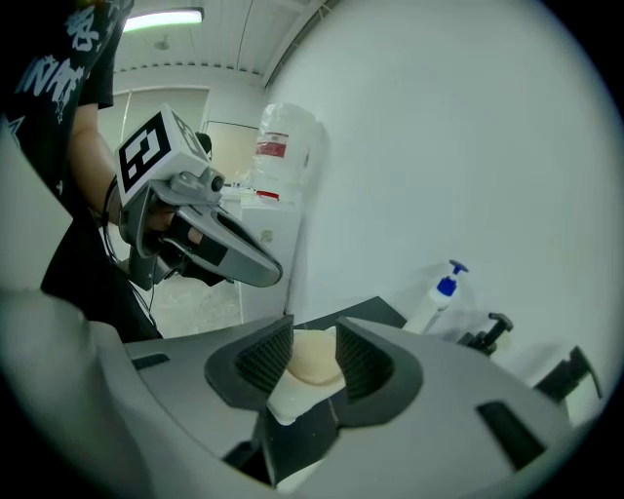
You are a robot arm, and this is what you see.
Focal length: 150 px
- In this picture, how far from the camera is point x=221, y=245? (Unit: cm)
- 10.4 cm
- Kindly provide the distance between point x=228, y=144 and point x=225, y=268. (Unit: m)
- 3.002 m
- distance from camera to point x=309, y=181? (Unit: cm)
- 66.9 cm
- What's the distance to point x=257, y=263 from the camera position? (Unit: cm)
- 12.3 cm
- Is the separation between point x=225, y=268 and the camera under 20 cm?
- Yes
